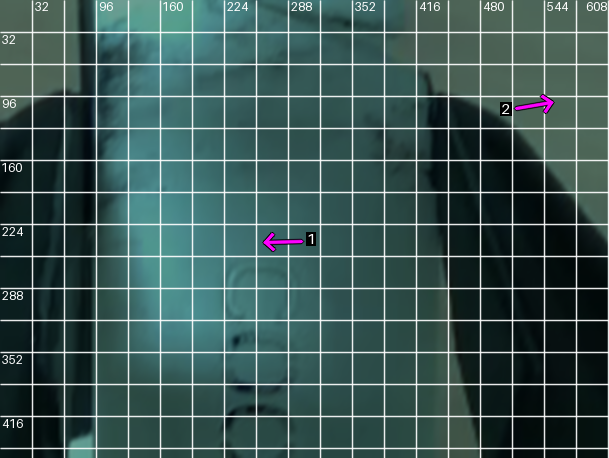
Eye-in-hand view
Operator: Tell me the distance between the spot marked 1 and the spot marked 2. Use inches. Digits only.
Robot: 22.1
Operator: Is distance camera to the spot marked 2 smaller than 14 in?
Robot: no
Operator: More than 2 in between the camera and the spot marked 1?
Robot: yes
